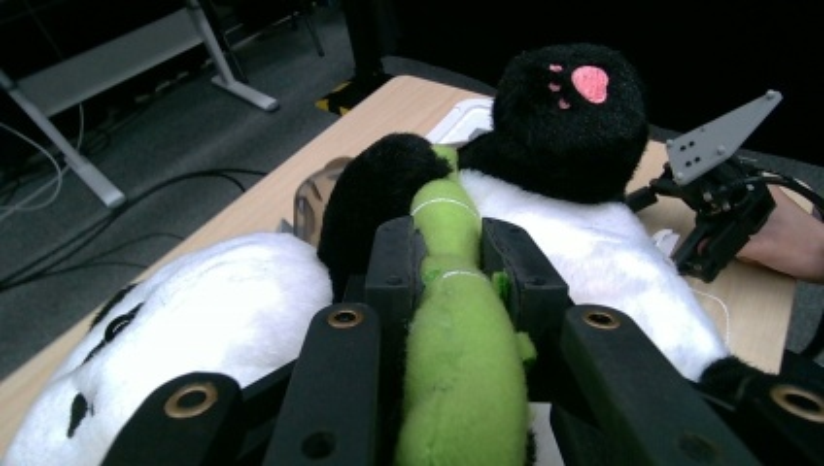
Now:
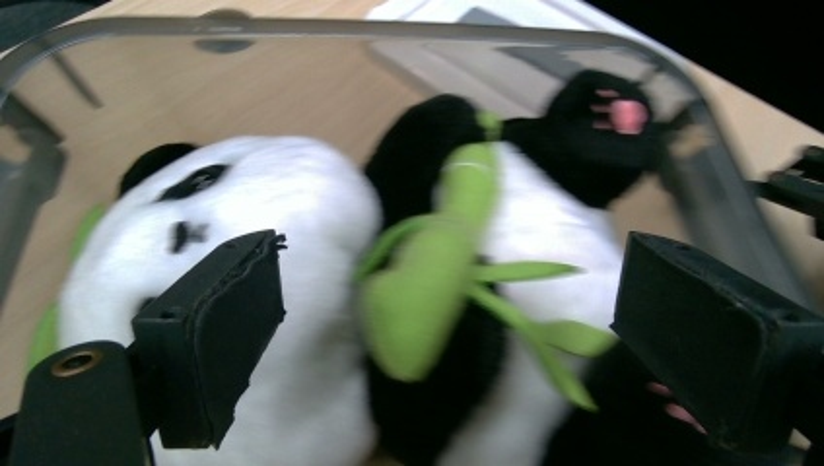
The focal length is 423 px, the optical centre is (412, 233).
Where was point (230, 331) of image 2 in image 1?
on the gripper
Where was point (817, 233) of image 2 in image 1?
[688, 202]
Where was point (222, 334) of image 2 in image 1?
on the gripper
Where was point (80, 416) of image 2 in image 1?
on the gripper
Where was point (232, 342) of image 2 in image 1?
on the gripper
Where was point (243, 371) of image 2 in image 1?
on the gripper
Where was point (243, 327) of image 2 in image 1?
on the gripper
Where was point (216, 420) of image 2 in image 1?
on the gripper
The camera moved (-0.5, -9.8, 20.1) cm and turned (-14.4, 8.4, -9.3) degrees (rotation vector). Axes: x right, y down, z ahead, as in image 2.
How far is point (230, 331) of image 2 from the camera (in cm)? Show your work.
Same point in image 1: it moves with the camera, so can't triangulate
Depth ≈ 7.2 cm
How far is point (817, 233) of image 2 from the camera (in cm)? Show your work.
Same point in image 1: (688, 202)
Lens distortion: small
Corrected for the turn = (688, 202) rotated by (14.4, -8.4, 9.3) degrees = (624, 138)
Parallax in x = 624 - 817 = -193 px
Pixels from centre = 624 - 412 = 212 px
Depth = (focal length × move right - pixels from centre × move ahead) / parallax = (423 × (-0.5) - 212 × 20.1) / (-193) = (-211.5 - 4261.2) / (-193) = -4472.7 / (-193) = 23.2 cm
